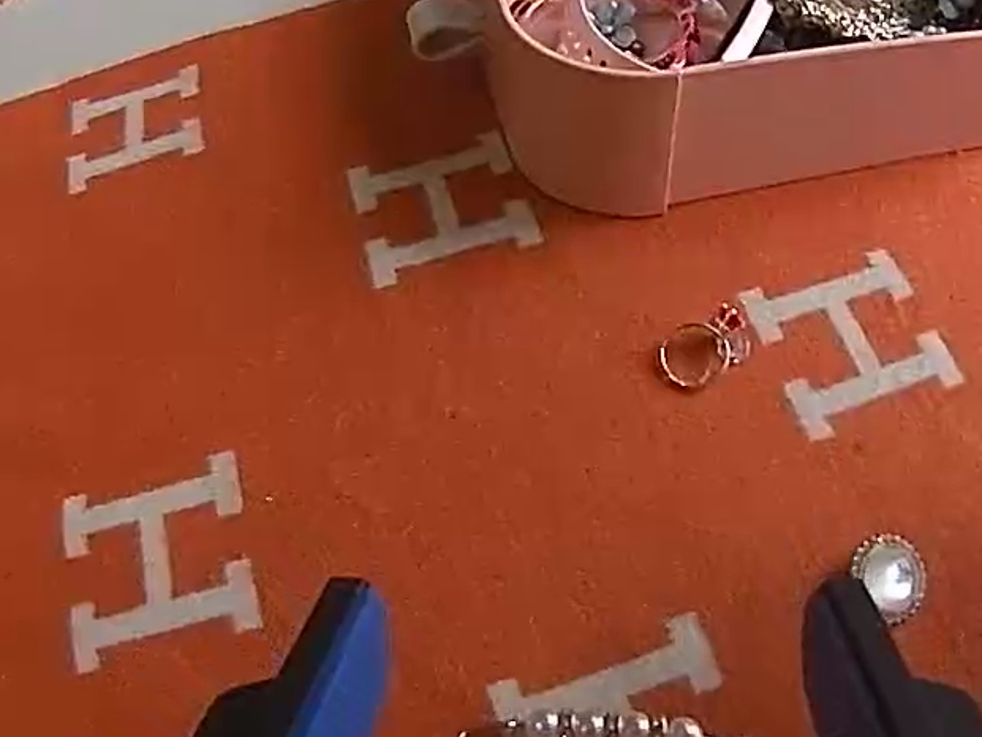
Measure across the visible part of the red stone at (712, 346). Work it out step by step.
True size ≈ 2.5 cm
Edges: (660, 376), (747, 327)
Size in the image = √((747 - 660)² + (376 - 327)²) = 100 px
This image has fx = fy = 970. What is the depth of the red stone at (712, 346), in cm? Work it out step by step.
Depth = focal length · true size / size in the image = 970 · 2.5 / 100 = 24.2 cm
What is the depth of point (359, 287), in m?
0.242
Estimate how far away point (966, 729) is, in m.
0.085
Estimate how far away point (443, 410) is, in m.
0.223
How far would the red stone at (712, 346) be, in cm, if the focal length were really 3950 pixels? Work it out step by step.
Depth = focal length · true size / size in the image = 3950 · 2.5 / 100 = 98.8 cm
